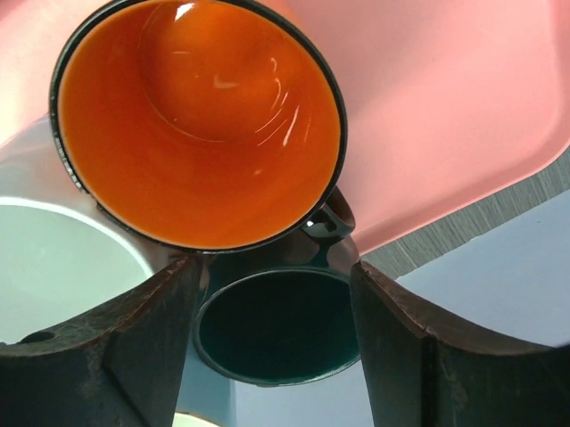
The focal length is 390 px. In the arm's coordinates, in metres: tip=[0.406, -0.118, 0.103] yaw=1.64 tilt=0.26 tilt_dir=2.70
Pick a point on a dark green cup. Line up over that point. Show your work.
Dark green cup: at (275, 329)
Spot straight below the gripper: (268, 246)
Gap right in the image ≈ 0.005 m
Gap up in the image ≈ -0.076 m
Image right, in the arm's axes = (cos(yaw), sin(yaw)) = (cos(1.64), sin(1.64)) = (-0.069, 0.998)
Image up, in the arm's axes = (-sin(yaw), cos(yaw)) = (-0.998, -0.069)
Move = gap right × image right + gap up × image up = 0.005 × (-0.069, 0.998) + (-0.076) × (-0.998, -0.069) = (0.076, 0.010) m
Goal = tip + move = (0.406, -0.118) + (0.076, 0.010) = (0.482, -0.108) m
Distance to move = √(0.076² + 0.010²) = 0.077 m
Already lined up (within 0.02 m)? 0.077 ≥ 0.02, so no
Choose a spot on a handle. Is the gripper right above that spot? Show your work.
Handle: at (330, 225)
Spot straight below the gripper: (268, 246)
Gap right in the image ≈ 0.028 m
Gap up in the image ≈ 0.001 m
Image right, in the arm's axes = (cos(yaw), sin(yaw)) = (cos(1.64), sin(1.64)) = (-0.069, 0.998)
Image up, in the arm's axes = (-sin(yaw), cos(yaw)) = (-0.998, -0.069)
Move = gap right × image right + gap up × image up = 0.028 × (-0.069, 0.998) + 0.001 × (-0.998, -0.069) = (-0.003, 0.028) m
Goal = tip + move = (0.406, -0.118) + (-0.003, 0.028) = (0.403, -0.090) m
Distance to move = √((-0.003)² + 0.028²) = 0.028 m
Lined up (within 0.02 m)? 0.028 ≥ 0.02, so no
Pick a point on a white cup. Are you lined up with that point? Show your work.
White cup: at (20, 258)
Spot straight below the gripper: (268, 246)
Gap right in the image ≈ -0.117 m
Gap up in the image ≈ -0.022 m
Image right, in the arm's axes = (cos(yaw), sin(yaw)) = (cos(1.64), sin(1.64)) = (-0.069, 0.998)
Image up, in the arm's axes = (-sin(yaw), cos(yaw)) = (-0.998, -0.069)
Move = gap right × image right + gap up × image up = -0.117 × (-0.069, 0.998) + (-0.022) × (-0.998, -0.069) = (0.030, -0.115) m
Goal = tip + move = (0.406, -0.118) + (0.030, -0.115) = (0.436, -0.233) m
Distance to move = √(0.030² + (-0.115)²) = 0.119 m
Lined up (within 0.02 m)? 0.119 ≥ 0.02, so no
